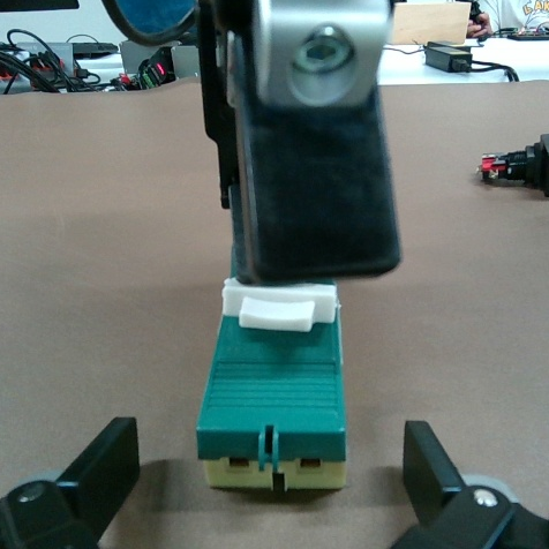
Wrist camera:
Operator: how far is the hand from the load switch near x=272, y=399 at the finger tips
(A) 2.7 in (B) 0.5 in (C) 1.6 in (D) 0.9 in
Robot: (C)
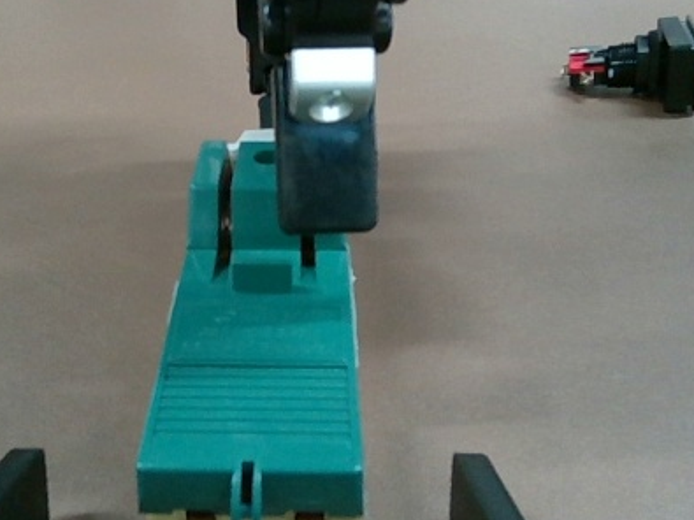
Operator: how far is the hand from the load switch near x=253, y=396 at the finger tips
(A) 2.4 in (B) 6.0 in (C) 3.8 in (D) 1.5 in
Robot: (D)
